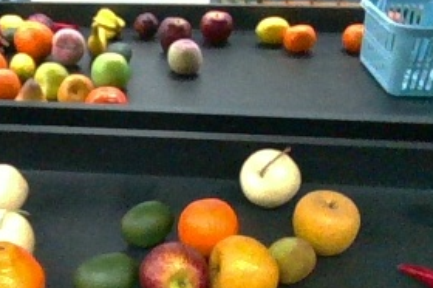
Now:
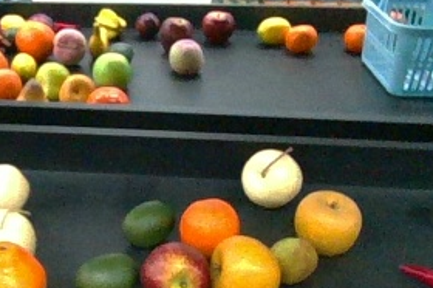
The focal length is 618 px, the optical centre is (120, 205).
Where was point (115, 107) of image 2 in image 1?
[113, 107]
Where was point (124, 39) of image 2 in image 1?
[122, 39]
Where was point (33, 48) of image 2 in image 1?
[31, 48]
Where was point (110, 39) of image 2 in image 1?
[109, 39]
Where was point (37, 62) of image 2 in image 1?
[36, 62]
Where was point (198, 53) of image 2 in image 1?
[197, 53]
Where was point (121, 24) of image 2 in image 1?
[119, 23]
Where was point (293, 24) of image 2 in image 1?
[291, 23]
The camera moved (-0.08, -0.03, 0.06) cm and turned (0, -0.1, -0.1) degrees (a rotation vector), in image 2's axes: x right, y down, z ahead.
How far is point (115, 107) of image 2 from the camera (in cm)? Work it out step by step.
Match in image 1: (113, 107)
Lens distortion: small
With the camera's turn undone = (113, 107) rotated by (0, 0.1, 0.1) degrees = (114, 107)
Shift in x = 114 - 115 = -1 px, too small to triangulate
Depth ≈ 111.8 cm
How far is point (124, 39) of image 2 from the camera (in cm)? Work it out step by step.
Match in image 1: (122, 39)
Lens distortion: small
With the camera's turn undone = (122, 39) rotated by (0, 0.1, 0.1) degrees = (123, 39)
Shift in x = 123 - 124 = -1 px, too small to triangulate
Depth ≈ 176.4 cm
